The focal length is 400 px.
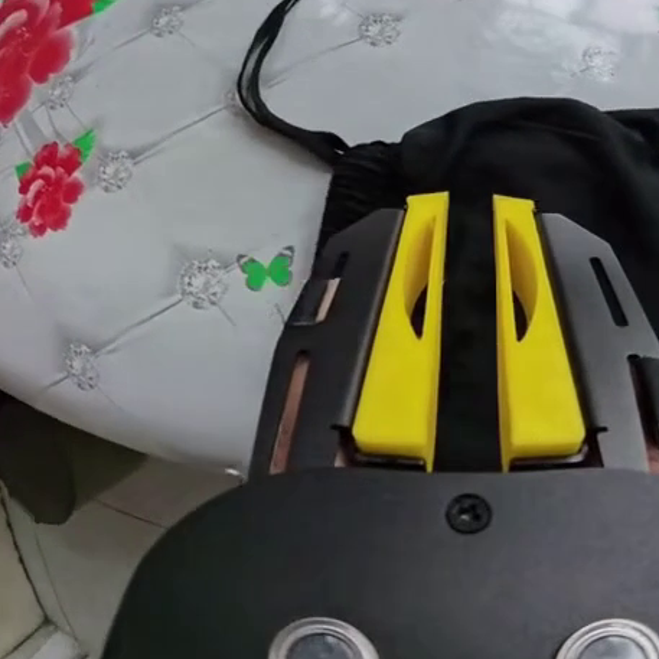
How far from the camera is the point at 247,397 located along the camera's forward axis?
0.875 ft

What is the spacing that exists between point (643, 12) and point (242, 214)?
0.404 metres

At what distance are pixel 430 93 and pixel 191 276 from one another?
20.9 centimetres

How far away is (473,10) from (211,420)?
36.2 centimetres

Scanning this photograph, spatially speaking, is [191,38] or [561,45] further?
[191,38]

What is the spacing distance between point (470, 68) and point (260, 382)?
0.266 meters

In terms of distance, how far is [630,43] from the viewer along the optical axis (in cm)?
21.5

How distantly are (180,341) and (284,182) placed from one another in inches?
4.90

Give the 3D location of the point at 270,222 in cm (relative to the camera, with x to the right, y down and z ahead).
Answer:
(-4.0, -6.7, 26.4)

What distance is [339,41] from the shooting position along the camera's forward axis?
0.256 meters

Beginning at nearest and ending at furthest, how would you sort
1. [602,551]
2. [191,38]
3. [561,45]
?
[602,551], [561,45], [191,38]

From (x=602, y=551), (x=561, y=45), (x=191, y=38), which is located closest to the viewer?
(x=602, y=551)

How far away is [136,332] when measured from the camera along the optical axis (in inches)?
10.84

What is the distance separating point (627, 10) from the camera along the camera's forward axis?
21.3 cm

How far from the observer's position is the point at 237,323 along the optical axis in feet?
0.871

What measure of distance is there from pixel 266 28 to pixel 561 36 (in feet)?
0.811

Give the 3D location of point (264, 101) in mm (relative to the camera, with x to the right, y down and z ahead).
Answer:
(-56, -156, 265)

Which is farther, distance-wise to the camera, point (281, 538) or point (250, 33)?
point (250, 33)

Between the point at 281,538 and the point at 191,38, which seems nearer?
the point at 281,538

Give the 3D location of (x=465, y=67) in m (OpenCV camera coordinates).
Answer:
(0.091, -0.191, 0.242)

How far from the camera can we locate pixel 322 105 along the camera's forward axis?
0.259 m

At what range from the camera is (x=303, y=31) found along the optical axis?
26.0cm

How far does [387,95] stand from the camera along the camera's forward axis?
0.252m
